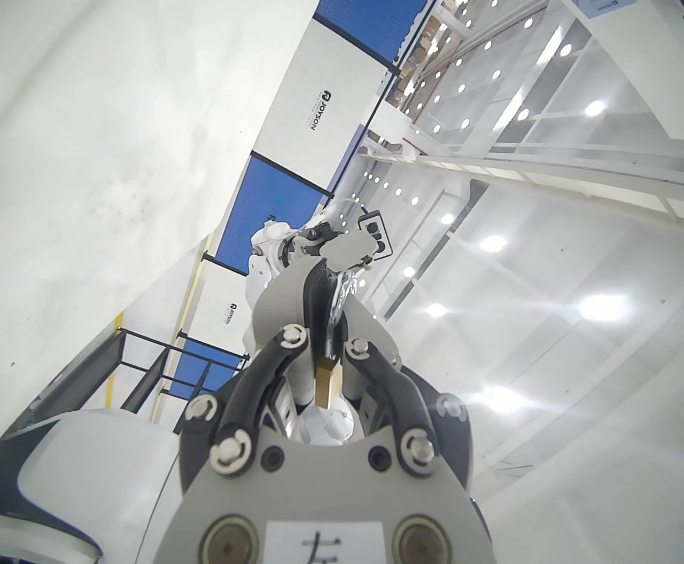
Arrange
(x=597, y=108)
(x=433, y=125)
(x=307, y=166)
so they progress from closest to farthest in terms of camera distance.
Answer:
(x=307, y=166) < (x=597, y=108) < (x=433, y=125)

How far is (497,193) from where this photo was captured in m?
6.161

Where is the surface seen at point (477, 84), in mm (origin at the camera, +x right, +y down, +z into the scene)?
(4144, -5650, 6892)

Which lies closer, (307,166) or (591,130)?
(307,166)

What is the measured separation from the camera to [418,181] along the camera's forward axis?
7862 millimetres

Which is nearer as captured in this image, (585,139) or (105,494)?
(105,494)

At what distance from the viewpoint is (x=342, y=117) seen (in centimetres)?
285.0

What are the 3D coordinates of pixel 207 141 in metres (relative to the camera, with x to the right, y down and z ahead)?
(-0.182, -0.206, 0.362)

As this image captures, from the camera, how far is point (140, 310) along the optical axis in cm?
245.2

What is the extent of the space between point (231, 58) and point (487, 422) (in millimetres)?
7173

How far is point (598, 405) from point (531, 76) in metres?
6.912

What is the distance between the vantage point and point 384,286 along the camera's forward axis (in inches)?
331.76

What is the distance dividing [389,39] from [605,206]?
5091 mm

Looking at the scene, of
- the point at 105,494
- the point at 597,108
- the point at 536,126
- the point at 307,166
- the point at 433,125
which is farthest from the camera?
the point at 433,125

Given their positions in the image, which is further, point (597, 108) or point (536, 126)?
point (536, 126)

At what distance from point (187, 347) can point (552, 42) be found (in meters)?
9.881

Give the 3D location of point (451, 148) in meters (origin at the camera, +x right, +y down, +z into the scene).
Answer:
(3.514, -3.971, 7.393)

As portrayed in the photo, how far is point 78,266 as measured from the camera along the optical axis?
8.71 inches

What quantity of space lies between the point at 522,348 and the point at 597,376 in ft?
4.507

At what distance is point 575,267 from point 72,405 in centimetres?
733.4

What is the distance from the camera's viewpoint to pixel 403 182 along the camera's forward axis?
833.6cm

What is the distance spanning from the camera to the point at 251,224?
3.431 metres

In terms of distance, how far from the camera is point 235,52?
299 mm
